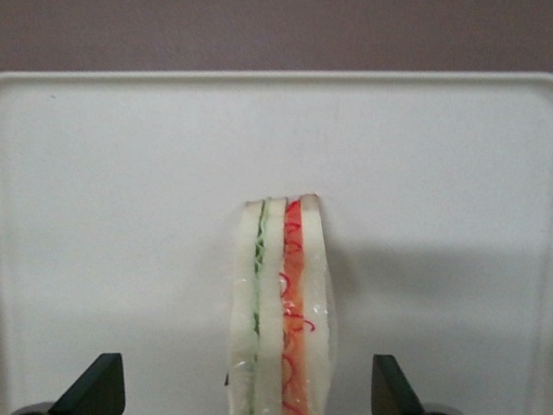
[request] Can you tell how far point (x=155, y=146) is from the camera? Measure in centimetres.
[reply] about 26.8 cm
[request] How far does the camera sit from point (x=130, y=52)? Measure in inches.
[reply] about 10.4 in
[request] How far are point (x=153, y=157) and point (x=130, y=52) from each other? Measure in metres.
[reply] about 0.065 m
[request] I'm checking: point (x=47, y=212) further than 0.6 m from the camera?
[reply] nope
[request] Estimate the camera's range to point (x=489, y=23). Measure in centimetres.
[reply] about 24.7 cm
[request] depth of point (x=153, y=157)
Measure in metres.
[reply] about 0.269 m
